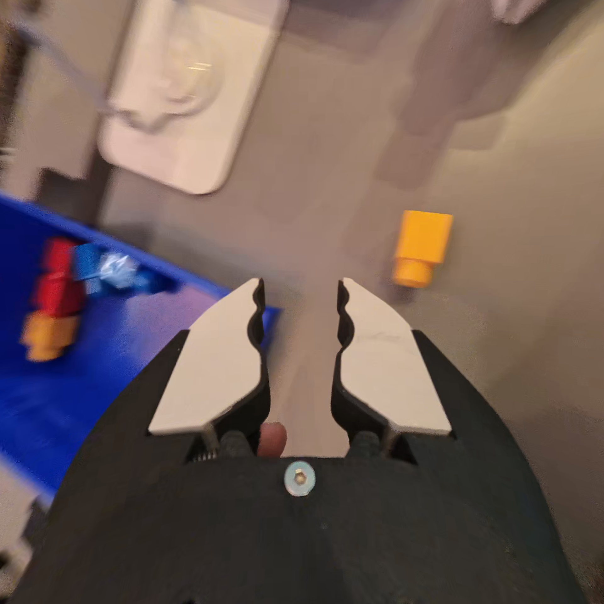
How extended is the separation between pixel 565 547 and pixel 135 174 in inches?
21.42

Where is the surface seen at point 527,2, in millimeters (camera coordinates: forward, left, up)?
(162, -144, 191)

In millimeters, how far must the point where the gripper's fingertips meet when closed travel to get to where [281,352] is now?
135

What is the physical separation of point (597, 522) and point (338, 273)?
0.286m

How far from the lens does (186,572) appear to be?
3.8cm

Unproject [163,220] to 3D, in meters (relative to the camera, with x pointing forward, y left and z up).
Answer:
(0.290, 0.159, 0.094)

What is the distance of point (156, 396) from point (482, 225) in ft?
0.852

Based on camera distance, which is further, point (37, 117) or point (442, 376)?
point (37, 117)

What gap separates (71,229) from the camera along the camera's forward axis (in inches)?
7.43

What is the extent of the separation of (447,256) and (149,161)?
331 mm

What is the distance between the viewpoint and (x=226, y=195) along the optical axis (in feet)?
0.890

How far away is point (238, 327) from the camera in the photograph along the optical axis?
92 mm

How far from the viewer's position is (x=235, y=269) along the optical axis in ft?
0.889

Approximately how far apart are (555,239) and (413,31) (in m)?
0.219

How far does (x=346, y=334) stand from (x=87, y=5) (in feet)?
1.668

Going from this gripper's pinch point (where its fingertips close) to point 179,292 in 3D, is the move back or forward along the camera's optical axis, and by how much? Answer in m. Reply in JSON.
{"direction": "forward", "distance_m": 0.143}

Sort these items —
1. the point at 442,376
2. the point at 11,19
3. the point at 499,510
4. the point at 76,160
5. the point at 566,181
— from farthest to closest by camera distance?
the point at 76,160 > the point at 566,181 > the point at 11,19 > the point at 442,376 > the point at 499,510

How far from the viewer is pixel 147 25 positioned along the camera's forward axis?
28.3cm

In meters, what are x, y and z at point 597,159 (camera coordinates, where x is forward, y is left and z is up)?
(0.197, -0.230, 0.111)

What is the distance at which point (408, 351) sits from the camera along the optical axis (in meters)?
0.083

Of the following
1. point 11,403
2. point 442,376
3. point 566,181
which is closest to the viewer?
point 442,376

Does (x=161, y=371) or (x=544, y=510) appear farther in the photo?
(x=161, y=371)

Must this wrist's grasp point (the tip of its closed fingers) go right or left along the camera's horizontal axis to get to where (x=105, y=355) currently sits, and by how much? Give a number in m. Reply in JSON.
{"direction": "left", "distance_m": 0.241}

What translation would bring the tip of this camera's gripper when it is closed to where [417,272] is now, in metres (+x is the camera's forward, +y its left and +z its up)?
(0.060, -0.093, 0.013)

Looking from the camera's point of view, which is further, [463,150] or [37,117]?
[37,117]

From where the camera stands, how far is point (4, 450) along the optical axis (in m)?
0.218

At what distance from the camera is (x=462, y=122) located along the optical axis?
0.716 ft
